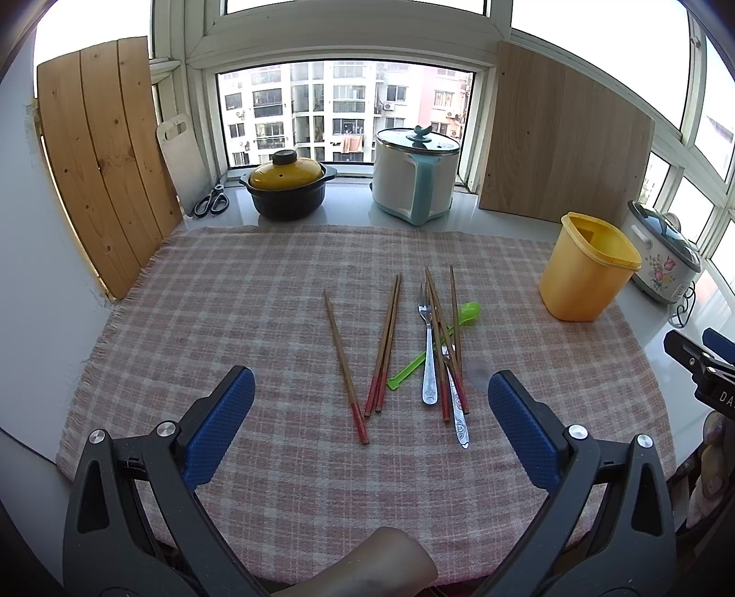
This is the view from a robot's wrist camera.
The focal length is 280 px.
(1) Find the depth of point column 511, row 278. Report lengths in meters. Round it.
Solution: 0.44 meters
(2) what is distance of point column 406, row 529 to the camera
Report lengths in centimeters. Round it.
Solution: 19 centimeters
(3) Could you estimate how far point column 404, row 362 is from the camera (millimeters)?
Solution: 324 millimeters
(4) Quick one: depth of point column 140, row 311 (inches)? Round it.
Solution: 14 inches
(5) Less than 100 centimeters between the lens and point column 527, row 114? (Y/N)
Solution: Y
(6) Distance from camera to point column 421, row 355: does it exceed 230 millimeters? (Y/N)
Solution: Y
